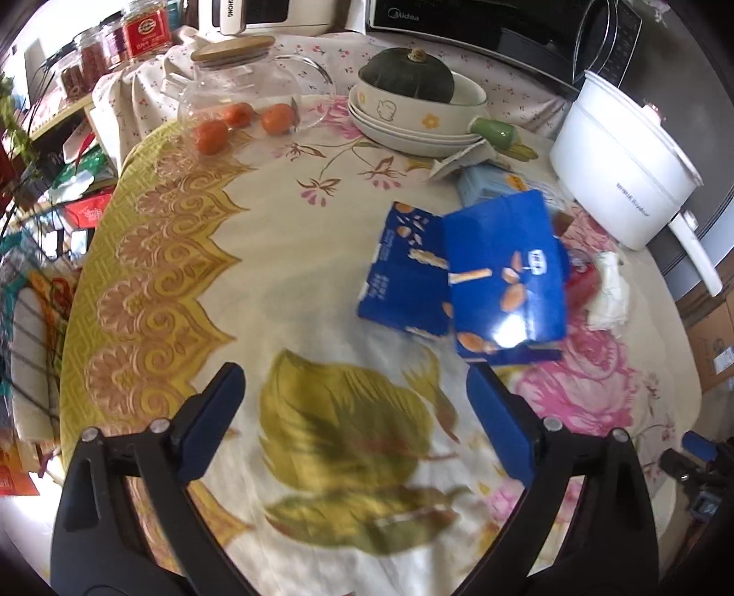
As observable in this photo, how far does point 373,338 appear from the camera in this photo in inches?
6.93

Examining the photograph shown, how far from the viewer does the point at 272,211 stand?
0.222 meters

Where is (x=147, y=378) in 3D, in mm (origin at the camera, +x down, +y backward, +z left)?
(59, -143, 138)

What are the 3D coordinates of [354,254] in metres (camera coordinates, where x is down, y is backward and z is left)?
(-0.025, -0.207, 0.000)

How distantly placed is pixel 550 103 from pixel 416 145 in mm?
354

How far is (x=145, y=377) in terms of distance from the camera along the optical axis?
14.3 cm

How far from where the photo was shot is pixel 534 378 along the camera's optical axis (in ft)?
0.548

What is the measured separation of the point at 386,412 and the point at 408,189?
19.6cm

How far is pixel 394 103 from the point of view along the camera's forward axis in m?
0.225

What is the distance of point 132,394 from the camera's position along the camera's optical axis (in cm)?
13.5

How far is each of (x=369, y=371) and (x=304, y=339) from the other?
4.4 cm

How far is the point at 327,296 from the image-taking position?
187mm

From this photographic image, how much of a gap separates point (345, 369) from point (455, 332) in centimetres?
7.0

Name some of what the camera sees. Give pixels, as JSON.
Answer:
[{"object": "black microwave", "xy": [481, 24]}]

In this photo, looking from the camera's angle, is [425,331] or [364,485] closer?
[364,485]

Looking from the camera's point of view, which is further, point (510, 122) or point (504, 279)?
point (510, 122)

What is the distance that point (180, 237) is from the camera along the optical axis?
20.0 cm

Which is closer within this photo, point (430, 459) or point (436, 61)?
point (430, 459)
